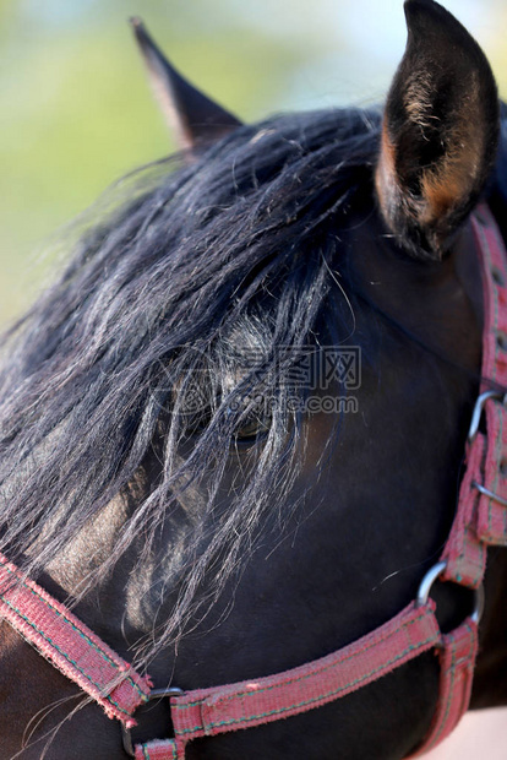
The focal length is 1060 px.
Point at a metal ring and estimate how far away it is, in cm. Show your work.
Pixel: (430, 584)
Opposite edges: (423, 580), (483, 608)
Size in pixels = sqrt((483 - 423)^2 + (608 - 580)^2) = 66 px
Physical size: about 4.1 cm
Distance from the camera = focal length * physical size / size in pixels = 1060 * 4.1 / 66 = 65.8 cm
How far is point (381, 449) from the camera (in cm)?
65.3
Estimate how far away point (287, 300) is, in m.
0.644
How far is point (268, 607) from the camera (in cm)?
62.9
